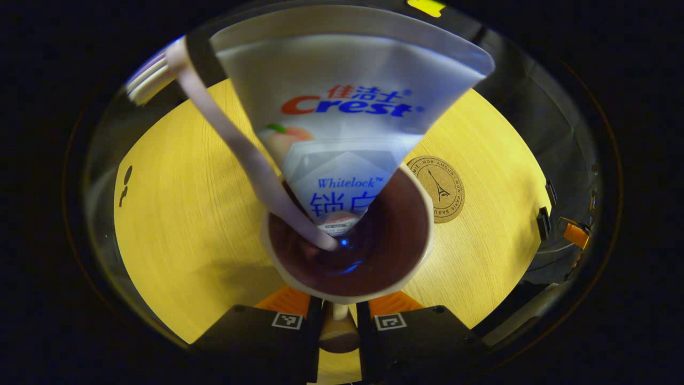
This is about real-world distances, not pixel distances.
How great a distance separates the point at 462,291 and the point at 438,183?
6.60 inches

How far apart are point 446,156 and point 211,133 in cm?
34.6

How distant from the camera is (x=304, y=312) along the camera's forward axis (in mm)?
73

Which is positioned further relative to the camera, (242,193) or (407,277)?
(242,193)

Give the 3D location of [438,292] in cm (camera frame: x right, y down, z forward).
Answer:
(11.4, 12.8, 14.6)

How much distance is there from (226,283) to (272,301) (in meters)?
0.104

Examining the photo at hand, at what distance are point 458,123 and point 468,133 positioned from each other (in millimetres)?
28

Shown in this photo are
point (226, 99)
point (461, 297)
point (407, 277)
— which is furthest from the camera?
point (226, 99)

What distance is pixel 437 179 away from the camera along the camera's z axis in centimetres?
19.0

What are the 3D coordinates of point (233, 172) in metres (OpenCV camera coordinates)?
(-0.126, -0.032, 0.170)

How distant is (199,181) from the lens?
0.532 feet

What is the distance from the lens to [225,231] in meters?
0.149

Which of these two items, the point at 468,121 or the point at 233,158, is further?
the point at 468,121

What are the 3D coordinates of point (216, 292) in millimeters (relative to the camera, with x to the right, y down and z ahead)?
(-141, 123, 124)

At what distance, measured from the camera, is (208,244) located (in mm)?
141

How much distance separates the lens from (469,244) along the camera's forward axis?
16.7cm

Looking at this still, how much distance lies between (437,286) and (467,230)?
0.293ft

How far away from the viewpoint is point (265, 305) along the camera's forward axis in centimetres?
7.3

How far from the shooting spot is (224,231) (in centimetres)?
14.9

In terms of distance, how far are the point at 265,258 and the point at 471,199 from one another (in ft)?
0.863

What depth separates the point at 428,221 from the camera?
0.074 m

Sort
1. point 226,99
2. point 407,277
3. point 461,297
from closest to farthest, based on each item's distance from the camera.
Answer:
point 407,277
point 461,297
point 226,99

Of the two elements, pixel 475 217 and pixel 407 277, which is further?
pixel 475 217
